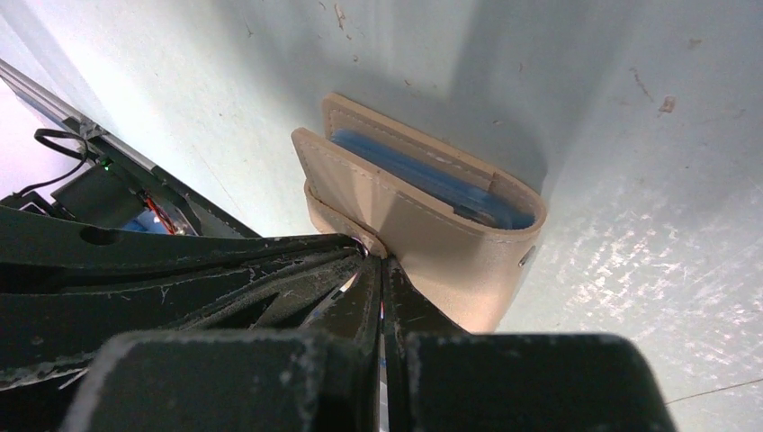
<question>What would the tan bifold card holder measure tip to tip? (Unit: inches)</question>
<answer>3.1</answer>
